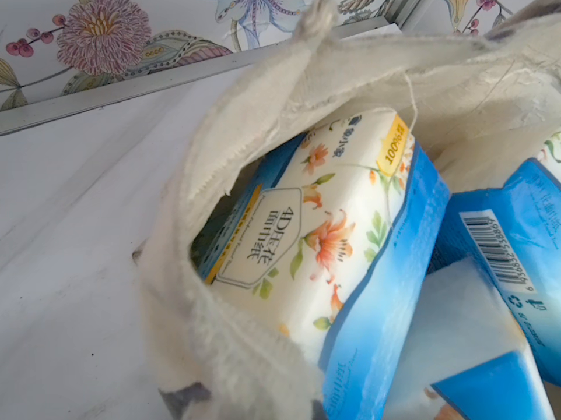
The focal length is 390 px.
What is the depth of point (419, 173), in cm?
15.5
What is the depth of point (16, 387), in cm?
26.9
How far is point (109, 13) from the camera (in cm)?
35.7
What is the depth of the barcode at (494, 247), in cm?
18.0
